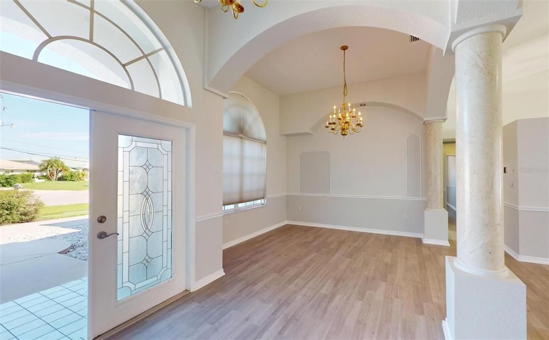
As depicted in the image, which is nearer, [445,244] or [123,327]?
[123,327]

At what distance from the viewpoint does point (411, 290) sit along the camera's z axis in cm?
296

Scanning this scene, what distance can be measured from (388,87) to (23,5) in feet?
19.5

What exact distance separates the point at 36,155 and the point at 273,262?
3.35 m

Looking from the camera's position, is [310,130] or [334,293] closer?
[334,293]

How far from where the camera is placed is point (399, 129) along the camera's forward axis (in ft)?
18.7

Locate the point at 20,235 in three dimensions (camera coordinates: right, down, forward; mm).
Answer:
(-4275, 1096, 3885)

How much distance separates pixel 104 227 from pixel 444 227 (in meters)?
5.93

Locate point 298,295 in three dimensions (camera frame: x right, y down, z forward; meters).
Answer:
(0.30, 1.54, 2.84)

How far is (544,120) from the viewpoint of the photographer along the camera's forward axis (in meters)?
3.77

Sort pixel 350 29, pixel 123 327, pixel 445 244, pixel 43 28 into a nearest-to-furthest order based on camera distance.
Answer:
pixel 43 28 → pixel 123 327 → pixel 350 29 → pixel 445 244

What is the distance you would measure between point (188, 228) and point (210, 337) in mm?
1238

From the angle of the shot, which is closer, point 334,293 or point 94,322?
point 94,322

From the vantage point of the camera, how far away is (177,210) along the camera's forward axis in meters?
2.82

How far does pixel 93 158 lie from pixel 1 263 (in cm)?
302

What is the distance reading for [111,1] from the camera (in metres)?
2.32

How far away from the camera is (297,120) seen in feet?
21.5

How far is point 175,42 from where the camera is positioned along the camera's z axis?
2797mm

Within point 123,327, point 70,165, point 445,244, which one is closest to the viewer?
point 123,327

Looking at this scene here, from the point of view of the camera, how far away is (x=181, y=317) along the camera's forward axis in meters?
2.40

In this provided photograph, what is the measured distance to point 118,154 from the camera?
7.52 feet

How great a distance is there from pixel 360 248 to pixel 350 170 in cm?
225

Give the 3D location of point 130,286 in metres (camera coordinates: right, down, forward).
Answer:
(-1.50, 1.21, 2.40)
